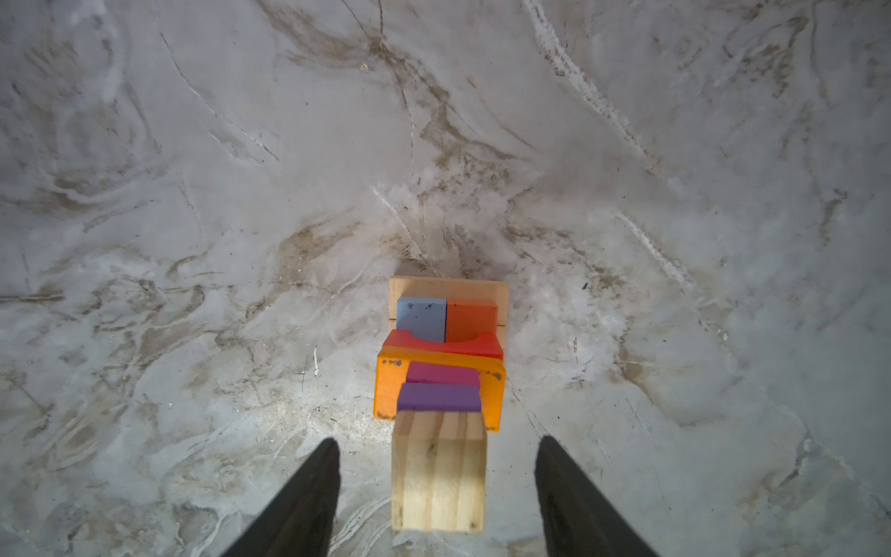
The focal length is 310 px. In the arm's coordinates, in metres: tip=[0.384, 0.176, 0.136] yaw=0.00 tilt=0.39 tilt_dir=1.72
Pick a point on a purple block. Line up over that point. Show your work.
Purple block: pixel (438, 397)
Where the gripper would land: (435, 448)
Gap right in the image: about 0.000 m
Gap up in the image: about 0.007 m
Image right, in the arm's axes = (cos(yaw), sin(yaw)) = (cos(0.00), sin(0.00)) = (1.000, 0.000)
Image up, in the arm's axes = (-sin(yaw), cos(yaw)) = (0.000, 1.000)
Move = gap right * image right + gap up * image up = 0.000 * (1.000, 0.000) + 0.007 * (0.000, 1.000) = (0.000, 0.007) m
Target = tip + move = (0.384, 0.176) + (0.000, 0.007) = (0.384, 0.183) m
Length of the move = sqrt(0.000^2 + 0.007^2) = 0.007 m
Lined up to begin with (within 0.02 m)? 0.007 < 0.02, so yes
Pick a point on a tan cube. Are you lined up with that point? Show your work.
Tan cube: pixel (437, 477)
Where the gripper would land: (435, 448)
Gap right in the image: about 0.000 m
Gap up in the image: about -0.009 m
Image right, in the arm's axes = (cos(yaw), sin(yaw)) = (cos(0.00), sin(0.00)) = (1.000, 0.000)
Image up, in the arm's axes = (-sin(yaw), cos(yaw)) = (0.000, 1.000)
Move = gap right * image right + gap up * image up = 0.000 * (1.000, 0.000) + (-0.009) * (0.000, 1.000) = (0.000, -0.009) m
Target = tip + move = (0.384, 0.176) + (0.000, -0.009) = (0.384, 0.167) m
Length of the move = sqrt(0.000^2 + (-0.009)^2) = 0.009 m
Lined up (within 0.02 m)? 0.009 < 0.02, so yes
